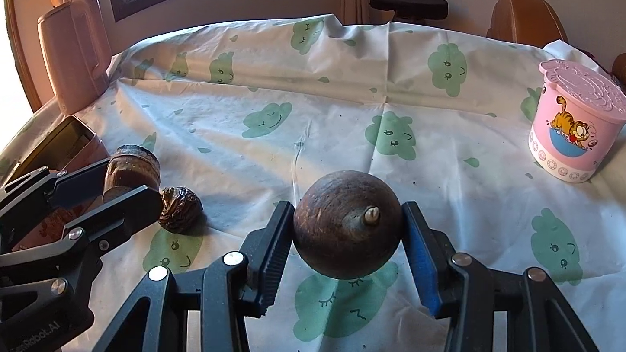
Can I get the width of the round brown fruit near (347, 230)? Around 0.044 m.
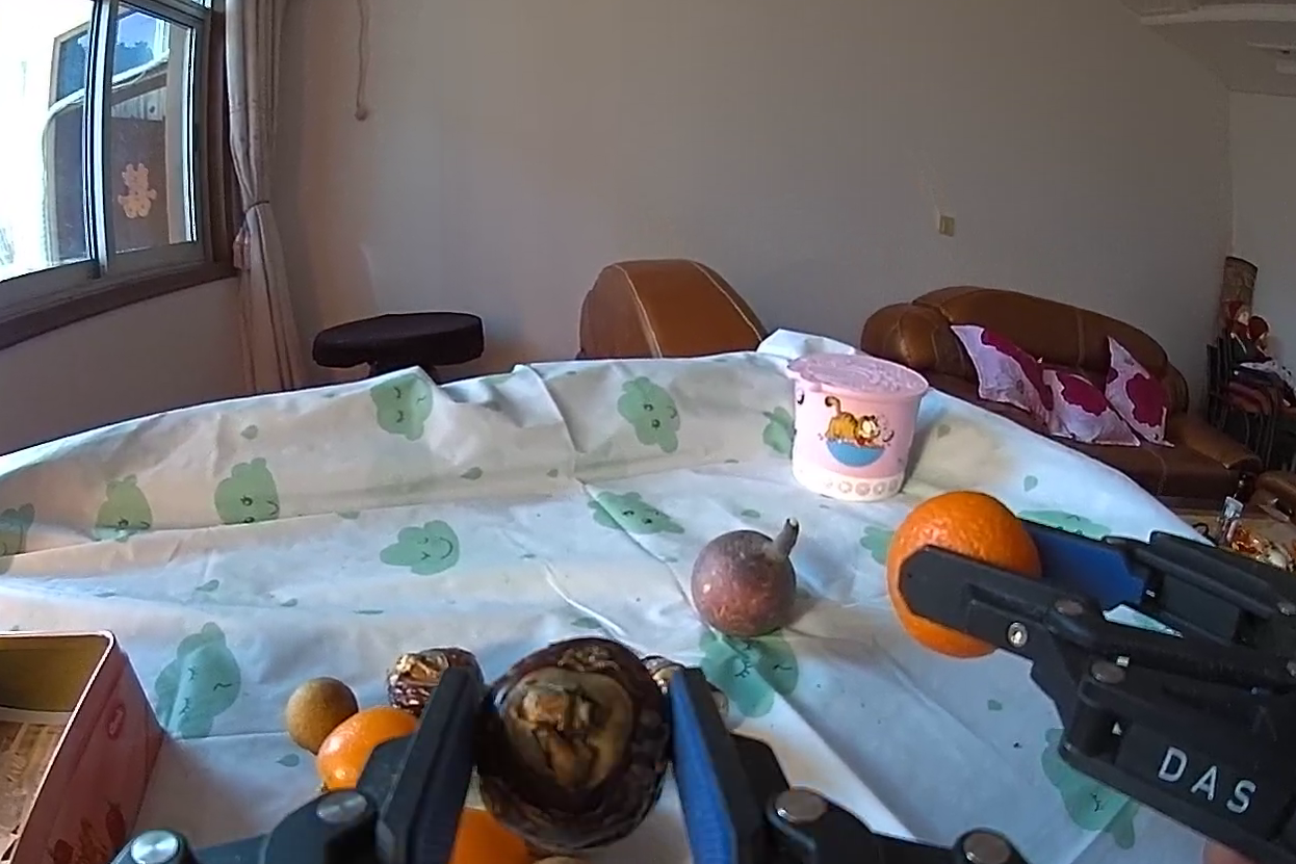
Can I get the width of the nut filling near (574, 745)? Around 0.021 m.
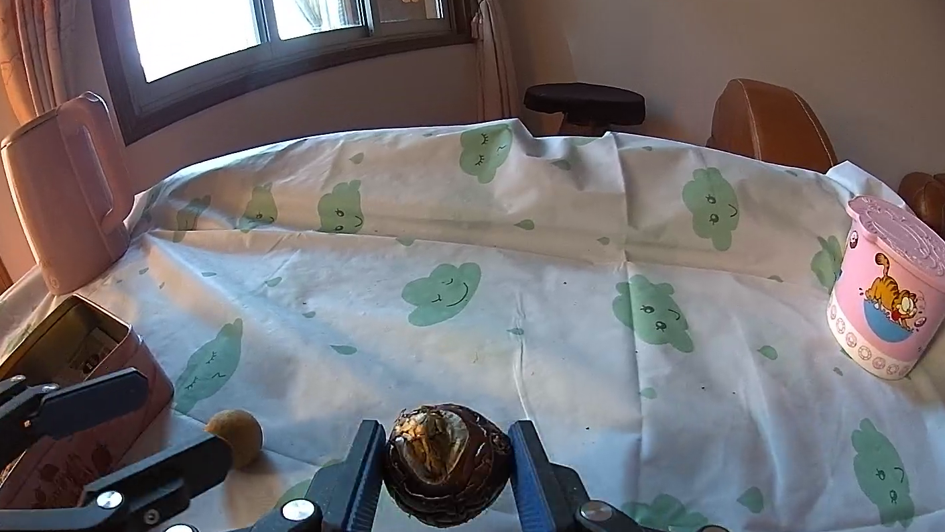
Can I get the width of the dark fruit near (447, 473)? Around 0.035 m.
